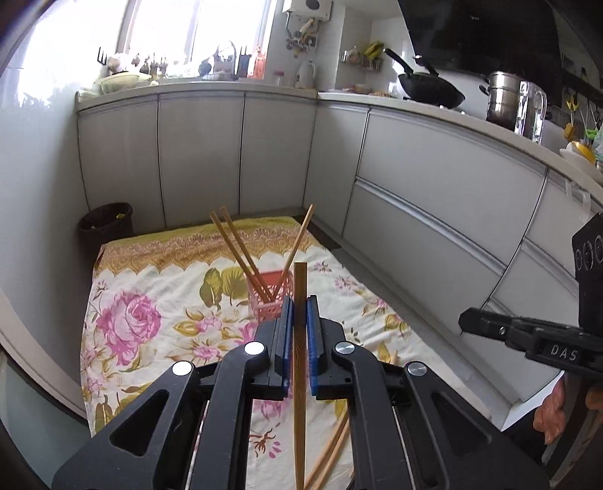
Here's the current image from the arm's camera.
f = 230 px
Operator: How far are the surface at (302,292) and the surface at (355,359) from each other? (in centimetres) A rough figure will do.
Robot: ~6 cm
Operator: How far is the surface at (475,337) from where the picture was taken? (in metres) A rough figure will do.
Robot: Its depth is about 0.60 m.
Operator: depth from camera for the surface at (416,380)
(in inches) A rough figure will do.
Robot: Roughly 2 in.
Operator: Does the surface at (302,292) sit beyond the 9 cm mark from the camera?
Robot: Yes
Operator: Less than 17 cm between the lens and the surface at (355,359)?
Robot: Yes
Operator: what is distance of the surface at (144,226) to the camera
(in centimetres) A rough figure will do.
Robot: Roughly 96 cm.
